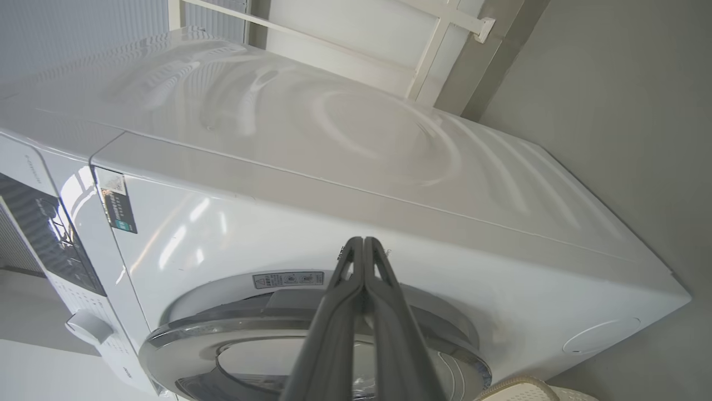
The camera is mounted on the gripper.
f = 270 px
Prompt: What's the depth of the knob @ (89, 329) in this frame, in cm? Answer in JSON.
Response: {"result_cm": 34.9}

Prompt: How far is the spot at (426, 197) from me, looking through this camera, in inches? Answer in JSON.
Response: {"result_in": 11.7}

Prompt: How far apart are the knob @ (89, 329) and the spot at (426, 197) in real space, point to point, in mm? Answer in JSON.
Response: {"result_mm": 463}

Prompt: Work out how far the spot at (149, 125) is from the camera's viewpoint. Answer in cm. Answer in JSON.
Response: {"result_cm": 25.1}

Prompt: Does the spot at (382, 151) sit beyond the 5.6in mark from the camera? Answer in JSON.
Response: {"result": true}

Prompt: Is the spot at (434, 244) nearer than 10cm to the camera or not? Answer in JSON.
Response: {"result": false}

